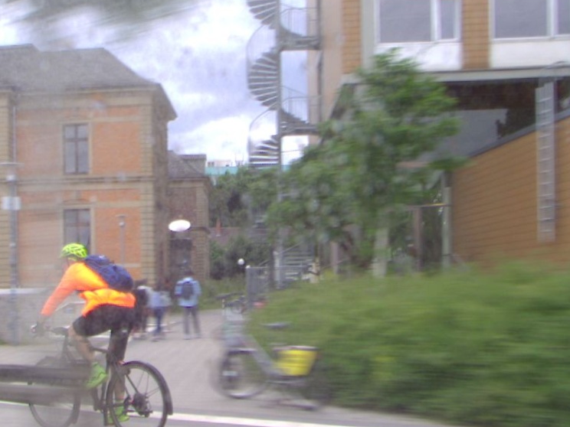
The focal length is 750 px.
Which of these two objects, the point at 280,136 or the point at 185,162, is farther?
the point at 185,162

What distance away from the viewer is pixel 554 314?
7721mm

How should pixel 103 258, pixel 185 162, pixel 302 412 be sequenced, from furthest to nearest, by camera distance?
pixel 185 162 → pixel 302 412 → pixel 103 258

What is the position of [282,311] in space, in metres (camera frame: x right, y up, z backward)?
(-0.06, -1.36, -10.93)

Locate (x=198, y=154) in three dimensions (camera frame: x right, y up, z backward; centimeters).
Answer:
(-804, 511, -6940)

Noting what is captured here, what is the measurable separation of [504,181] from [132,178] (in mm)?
19396

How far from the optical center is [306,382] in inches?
314

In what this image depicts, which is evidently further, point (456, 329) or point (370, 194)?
point (370, 194)

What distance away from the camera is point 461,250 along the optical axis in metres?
25.6

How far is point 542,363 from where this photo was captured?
23.0 feet

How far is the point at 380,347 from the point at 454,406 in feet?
4.93

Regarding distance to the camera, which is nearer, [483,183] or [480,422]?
[480,422]

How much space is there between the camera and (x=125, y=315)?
6380 mm

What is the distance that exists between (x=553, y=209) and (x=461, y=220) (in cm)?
650

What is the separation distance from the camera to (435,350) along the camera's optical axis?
309 inches

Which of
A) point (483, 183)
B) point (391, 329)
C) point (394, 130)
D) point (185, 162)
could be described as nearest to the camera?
point (391, 329)

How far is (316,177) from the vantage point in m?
20.6

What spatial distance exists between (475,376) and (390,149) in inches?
249

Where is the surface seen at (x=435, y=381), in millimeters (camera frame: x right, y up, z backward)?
(1495, -1648, -7763)

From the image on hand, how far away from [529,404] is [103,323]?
3.78m

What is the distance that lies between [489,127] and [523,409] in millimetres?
24626

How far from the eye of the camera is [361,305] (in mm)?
9363

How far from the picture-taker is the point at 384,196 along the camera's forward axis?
42.2 ft
